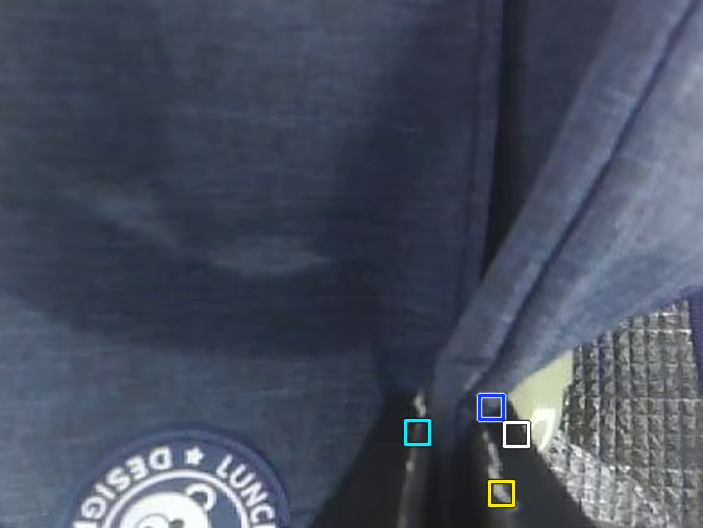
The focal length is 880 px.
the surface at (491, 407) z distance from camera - 0.106 meters.
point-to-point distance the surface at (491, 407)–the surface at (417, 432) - 0.010 meters.
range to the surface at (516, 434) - 0.103 meters.
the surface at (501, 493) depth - 0.090 meters.
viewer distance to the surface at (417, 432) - 0.104 meters.
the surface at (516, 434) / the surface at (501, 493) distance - 0.013 meters.
